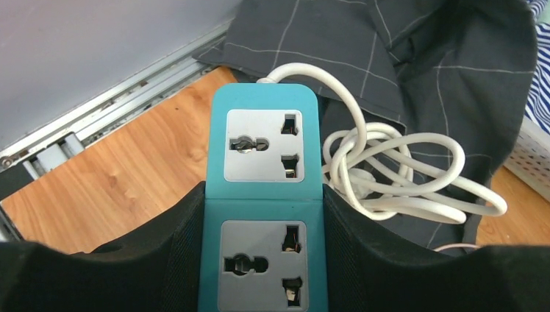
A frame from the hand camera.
Seen from the camera, the spot at (309, 258) lies at a depth of 0.12 meters.
Seen from the camera, the spot at (382, 11) lies at a depth of 0.33 meters.
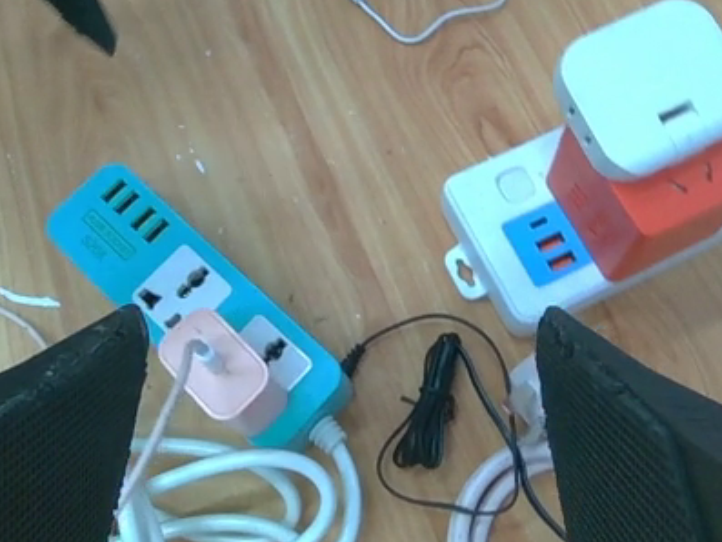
Seen from the camera, the spot at (215, 113) lies at a depth of 0.42 meters.
Seen from the camera, the spot at (326, 488) lies at a depth of 0.31 meters.
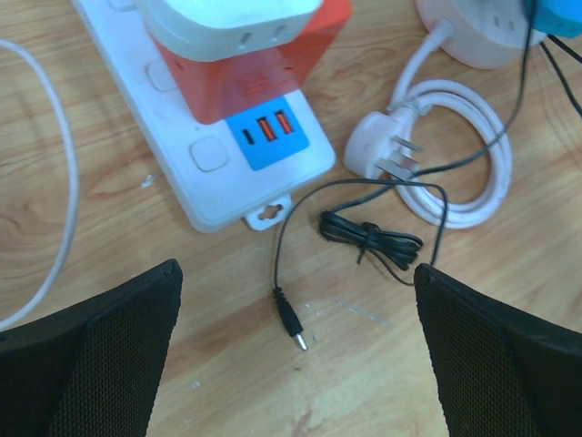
Seen from the camera, the spot at (171, 372) lies at a depth of 0.19 meters.
Seen from the camera, the spot at (215, 76) lies at a depth of 0.14 meters.
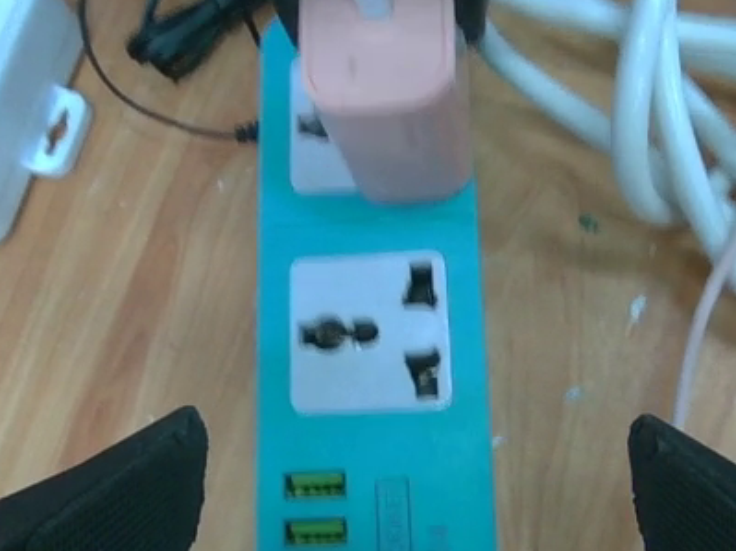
Seen from the camera, the spot at (379, 80) lies at a depth of 0.14 meters.
Seen from the camera, the spot at (644, 349) lies at a depth of 0.19 meters.
